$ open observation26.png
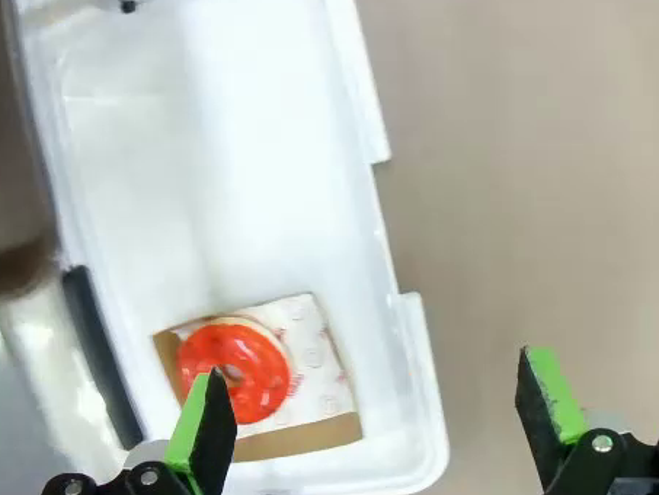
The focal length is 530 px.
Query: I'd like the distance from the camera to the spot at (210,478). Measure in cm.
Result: Around 11.4cm
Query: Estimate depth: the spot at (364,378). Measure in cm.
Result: Around 42.0cm
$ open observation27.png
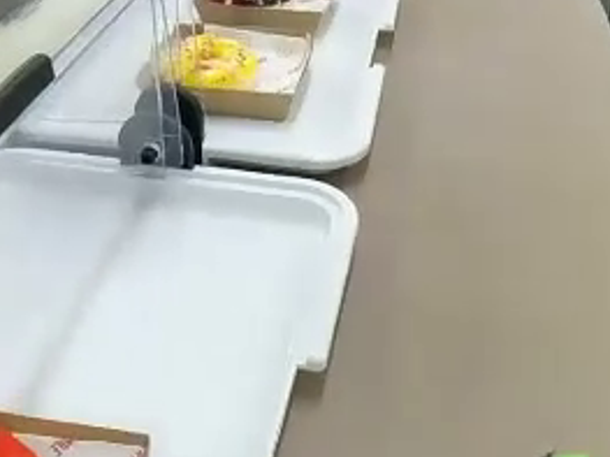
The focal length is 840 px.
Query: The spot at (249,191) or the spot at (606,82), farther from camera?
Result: The spot at (606,82)
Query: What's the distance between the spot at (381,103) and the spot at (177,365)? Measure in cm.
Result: Around 36.9cm
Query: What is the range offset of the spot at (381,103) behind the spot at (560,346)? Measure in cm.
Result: Around 24.3cm
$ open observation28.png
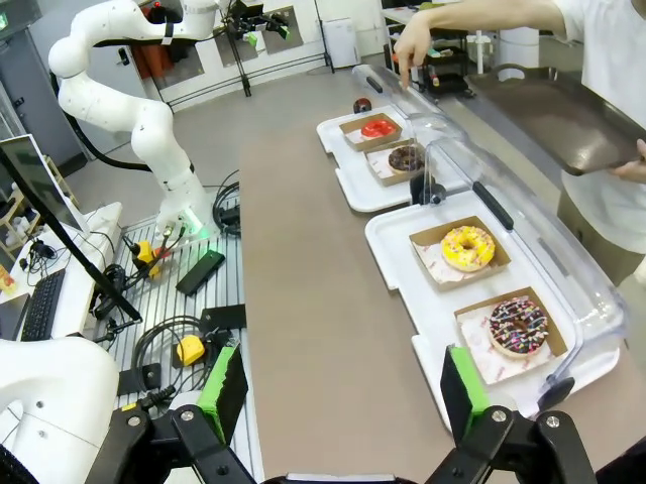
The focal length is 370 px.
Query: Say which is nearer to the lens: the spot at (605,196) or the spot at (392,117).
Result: The spot at (605,196)
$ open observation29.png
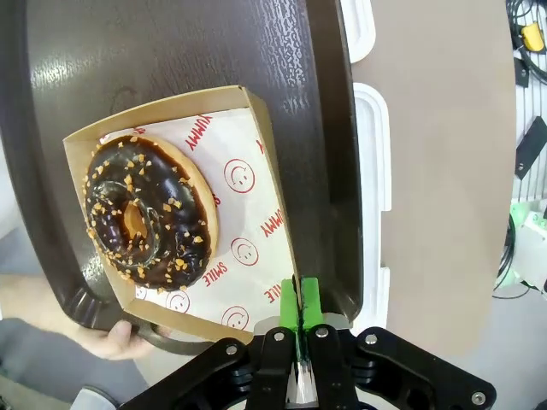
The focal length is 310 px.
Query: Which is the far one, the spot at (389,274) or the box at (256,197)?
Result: The spot at (389,274)
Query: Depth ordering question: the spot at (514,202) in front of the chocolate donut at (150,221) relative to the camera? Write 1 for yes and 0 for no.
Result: 0
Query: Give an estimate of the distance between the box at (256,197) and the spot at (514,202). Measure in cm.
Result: Around 71.2cm
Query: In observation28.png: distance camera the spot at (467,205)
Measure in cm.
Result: Around 70.8cm
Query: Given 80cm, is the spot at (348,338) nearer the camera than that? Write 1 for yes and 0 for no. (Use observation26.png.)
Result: 1
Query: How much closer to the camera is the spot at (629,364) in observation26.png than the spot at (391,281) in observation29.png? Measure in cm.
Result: 10.4cm
